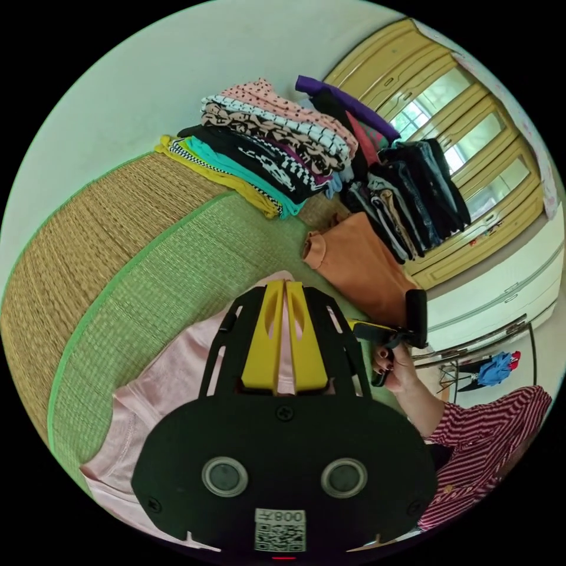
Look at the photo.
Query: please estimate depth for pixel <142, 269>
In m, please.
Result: Around 0.171m.
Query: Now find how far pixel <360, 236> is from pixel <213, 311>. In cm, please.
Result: Around 33.9cm.
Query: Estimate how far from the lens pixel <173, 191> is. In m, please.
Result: Around 0.230m.
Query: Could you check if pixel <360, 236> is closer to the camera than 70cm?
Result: Yes.
